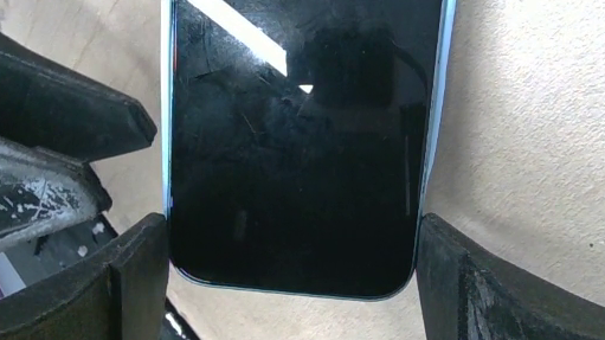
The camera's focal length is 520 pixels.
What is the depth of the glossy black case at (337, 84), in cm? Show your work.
Physical span ≈ 6.8 cm
Edges: (173, 73), (432, 91)
Span in the image = √((432 - 173)² + (91 - 73)²) = 260 px
Distance from the camera = focal length × physical span / span in the image = 520 × 6.8 / 260 = 13.6 cm
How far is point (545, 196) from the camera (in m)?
0.14
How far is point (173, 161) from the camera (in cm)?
14.3
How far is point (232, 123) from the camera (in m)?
0.14
